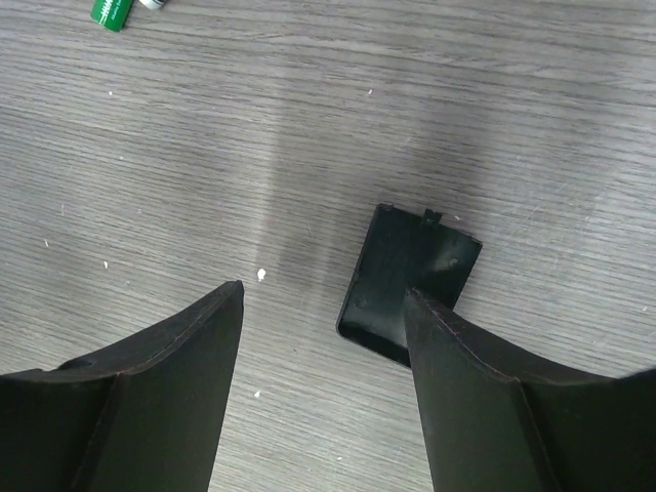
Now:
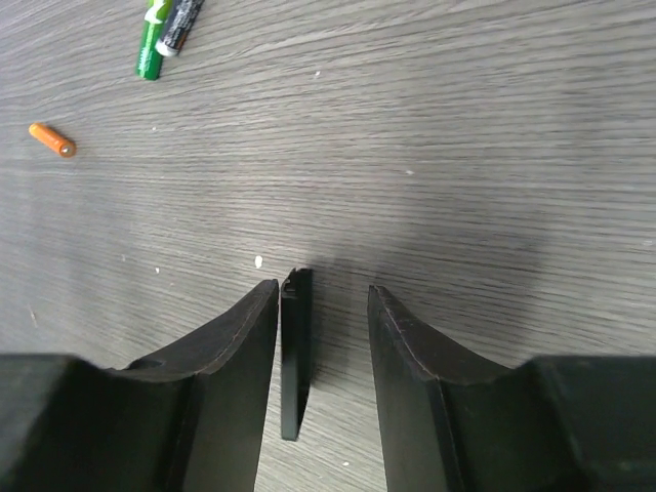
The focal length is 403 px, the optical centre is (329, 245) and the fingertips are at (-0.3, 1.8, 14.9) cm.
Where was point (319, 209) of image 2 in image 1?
[347, 234]
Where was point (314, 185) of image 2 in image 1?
[345, 208]
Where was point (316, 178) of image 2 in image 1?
[349, 203]
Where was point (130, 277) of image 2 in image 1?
[57, 266]
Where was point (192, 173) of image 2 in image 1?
[172, 163]
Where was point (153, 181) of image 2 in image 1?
[104, 160]
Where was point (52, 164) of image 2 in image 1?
out of view
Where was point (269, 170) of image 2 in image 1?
[288, 182]
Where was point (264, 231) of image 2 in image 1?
[274, 244]
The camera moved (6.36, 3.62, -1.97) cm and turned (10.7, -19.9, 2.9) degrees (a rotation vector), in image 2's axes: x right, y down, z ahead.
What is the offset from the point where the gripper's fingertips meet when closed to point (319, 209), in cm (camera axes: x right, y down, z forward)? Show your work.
In image 1: (347, 234)
Lens distortion: small
Corrected for the turn = (347, 234) rotated by (-10.7, 19.9, -2.9) degrees = (499, 308)
Shift in x = 499 − 319 = 180 px
Pixels from centre = 499 − 329 = 170 px
Depth = (focal length × move right − pixels from centre × move ahead) ÷ shift = (403 × 6.36 − 170 × (-1.97)) ÷ 180 = (2563.08 − (-334.9)) ÷ 180 = 2897.98 ÷ 180 = 16.1 cm
Right of the camera = (x − centre x) × depth ÷ focal length = (319 − 329) × 16.1 ÷ 403 = -0.4 cm
Down from the camera = (y − centre y) × depth ÷ focal length = (209 − 245) × 16.1 ÷ 403 = -1.4 cm
From the fingertips = (right, down, depth) − fingertips = (-0.4, -1.4, 16.1) − (-0.3, 1.8, 14.9) = (-0.1, -3.2, 1.2) cm
Is that point where the fingertips would close? no
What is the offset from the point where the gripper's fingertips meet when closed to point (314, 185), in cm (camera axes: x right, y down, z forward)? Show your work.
In image 1: (345, 208)
Lens distortion: small
Corrected for the turn = (345, 208) rotated by (-10.7, 19.9, -2.9) degrees = (494, 280)
Shift in x = 494 − 314 = 180 px
Pixels from centre = 494 − 329 = 165 px
Depth = (focal length × move right − pixels from centre × move ahead) ÷ shift = (403 × 6.36 − 165 × (-1.97)) ÷ 180 = (2563.08 − (-325.05)) ÷ 180 = 2888.13 ÷ 180 = 16.0 cm
Right of the camera = (x − centre x) × depth ÷ focal length = (314 − 329) × 16.0 ÷ 403 = -0.6 cm
Down from the camera = (y − centre y) × depth ÷ focal length = (185 − 245) × 16.0 ÷ 403 = -2.4 cm
From the fingertips = (right, down, depth) − fingertips = (-0.6, -2.4, 16.0) − (-0.3, 1.8, 14.9) = (-0.3, -4.2, 1.1) cm
Is that point where the fingertips would close? no
